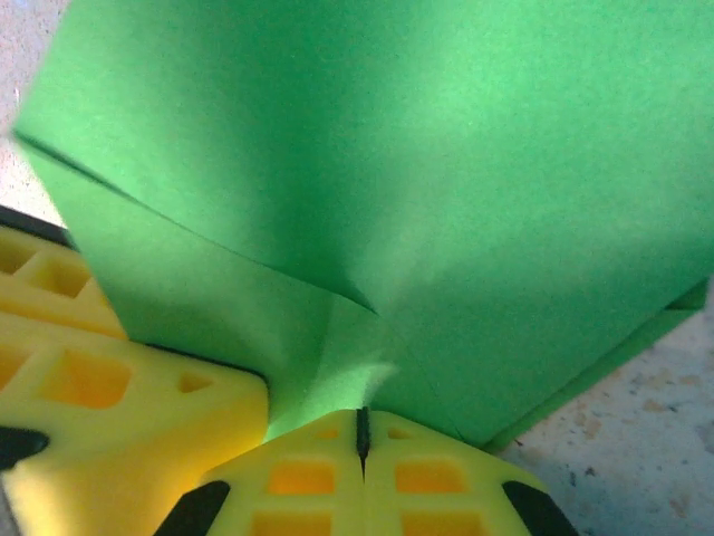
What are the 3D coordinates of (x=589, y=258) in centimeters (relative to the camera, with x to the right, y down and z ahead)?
(3.2, -0.2, 5.9)

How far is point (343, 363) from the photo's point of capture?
8.5cm

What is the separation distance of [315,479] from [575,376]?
0.044 metres

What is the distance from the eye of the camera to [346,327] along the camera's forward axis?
0.082 meters

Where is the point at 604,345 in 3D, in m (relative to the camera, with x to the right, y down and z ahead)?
(0.036, 0.011, 0.063)

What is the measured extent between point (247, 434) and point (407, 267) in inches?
1.59

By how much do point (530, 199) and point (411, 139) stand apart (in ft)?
0.062

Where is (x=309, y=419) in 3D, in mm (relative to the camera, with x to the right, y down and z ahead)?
(-10, 31, 92)

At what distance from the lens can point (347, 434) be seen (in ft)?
0.255

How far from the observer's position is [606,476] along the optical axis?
0.065 metres

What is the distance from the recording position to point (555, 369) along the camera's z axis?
6.7cm

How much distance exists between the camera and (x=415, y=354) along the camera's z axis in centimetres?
7.8

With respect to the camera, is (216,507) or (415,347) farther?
(415,347)

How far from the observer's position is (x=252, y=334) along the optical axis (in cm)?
7.5

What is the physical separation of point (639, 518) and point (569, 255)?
4.0 centimetres

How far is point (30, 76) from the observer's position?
25.8cm

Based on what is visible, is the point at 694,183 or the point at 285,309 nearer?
the point at 694,183

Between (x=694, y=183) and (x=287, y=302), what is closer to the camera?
(x=694, y=183)

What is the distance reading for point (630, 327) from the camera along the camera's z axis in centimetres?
6.0

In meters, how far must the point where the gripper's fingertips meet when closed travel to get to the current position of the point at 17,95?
0.328

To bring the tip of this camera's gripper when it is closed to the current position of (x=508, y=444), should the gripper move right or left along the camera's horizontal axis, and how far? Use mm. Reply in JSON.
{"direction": "right", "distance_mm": 25}

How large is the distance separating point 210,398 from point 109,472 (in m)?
0.018

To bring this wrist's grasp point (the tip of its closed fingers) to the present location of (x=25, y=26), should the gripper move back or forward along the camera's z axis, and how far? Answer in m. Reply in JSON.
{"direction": "forward", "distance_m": 0.160}

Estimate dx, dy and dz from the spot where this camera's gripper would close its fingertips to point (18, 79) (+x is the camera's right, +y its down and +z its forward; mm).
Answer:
(-218, -157, 183)

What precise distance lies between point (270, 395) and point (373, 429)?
0.020 metres
